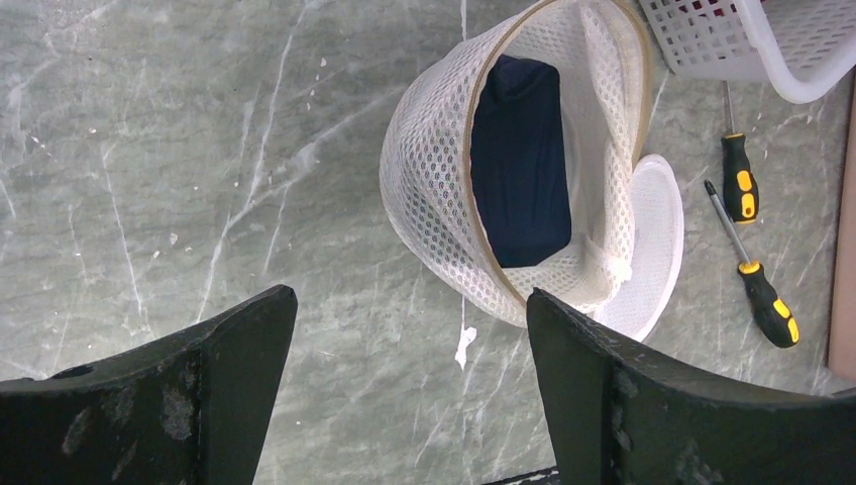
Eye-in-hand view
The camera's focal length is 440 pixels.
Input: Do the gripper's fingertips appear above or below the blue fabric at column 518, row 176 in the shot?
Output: Below
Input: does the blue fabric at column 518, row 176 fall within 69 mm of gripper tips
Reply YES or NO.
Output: NO
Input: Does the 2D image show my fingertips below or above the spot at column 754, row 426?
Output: Above
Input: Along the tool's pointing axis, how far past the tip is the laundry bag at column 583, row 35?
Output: Around 0.136 m
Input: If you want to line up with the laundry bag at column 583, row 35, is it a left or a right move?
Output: Right
